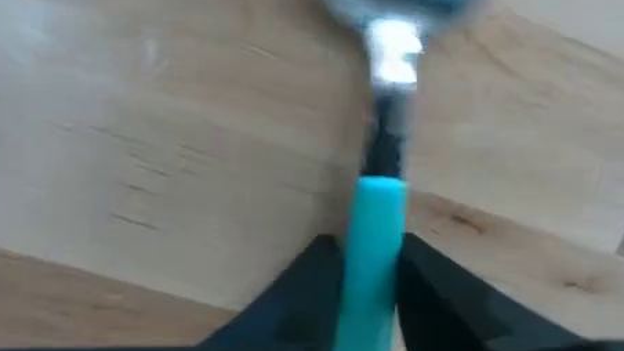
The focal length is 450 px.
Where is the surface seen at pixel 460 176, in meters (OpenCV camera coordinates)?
(0.034, 0.000, 0.101)

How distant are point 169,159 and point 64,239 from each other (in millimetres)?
31

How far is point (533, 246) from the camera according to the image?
106 millimetres

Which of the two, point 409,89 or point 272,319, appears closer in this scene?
point 272,319

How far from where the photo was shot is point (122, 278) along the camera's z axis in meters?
0.10

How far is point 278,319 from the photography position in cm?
6.5

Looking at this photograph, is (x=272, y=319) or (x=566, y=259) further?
(x=566, y=259)

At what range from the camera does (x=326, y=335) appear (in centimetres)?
7.4

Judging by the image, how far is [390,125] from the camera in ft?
0.31

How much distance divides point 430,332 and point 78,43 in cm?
8.7

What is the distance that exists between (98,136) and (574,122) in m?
0.10

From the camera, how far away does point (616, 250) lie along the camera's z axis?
0.11 metres

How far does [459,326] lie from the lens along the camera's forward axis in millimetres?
65

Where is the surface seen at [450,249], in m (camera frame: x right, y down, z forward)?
(0.033, 0.018, 0.105)

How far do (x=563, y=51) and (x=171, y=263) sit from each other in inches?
3.88

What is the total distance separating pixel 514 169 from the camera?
101 millimetres

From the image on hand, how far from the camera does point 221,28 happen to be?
0.09 metres

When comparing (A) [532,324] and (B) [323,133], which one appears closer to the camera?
(A) [532,324]

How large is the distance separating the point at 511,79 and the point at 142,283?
95mm

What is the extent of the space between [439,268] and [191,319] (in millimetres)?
60

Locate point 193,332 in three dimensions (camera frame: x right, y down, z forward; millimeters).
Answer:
(-28, 38, 108)
